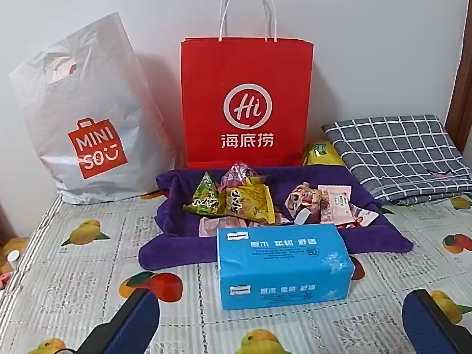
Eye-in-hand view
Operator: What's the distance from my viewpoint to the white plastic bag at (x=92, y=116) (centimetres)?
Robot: 42.0 centimetres
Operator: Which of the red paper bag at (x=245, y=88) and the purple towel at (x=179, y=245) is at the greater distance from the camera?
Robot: The red paper bag
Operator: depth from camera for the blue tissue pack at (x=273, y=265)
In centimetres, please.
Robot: 33.6 centimetres
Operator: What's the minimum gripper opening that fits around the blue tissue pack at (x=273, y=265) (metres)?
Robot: 0.098 metres
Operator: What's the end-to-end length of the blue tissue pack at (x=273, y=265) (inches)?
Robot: 5.9 inches
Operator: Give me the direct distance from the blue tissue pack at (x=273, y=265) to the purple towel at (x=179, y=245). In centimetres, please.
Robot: 13.7 centimetres
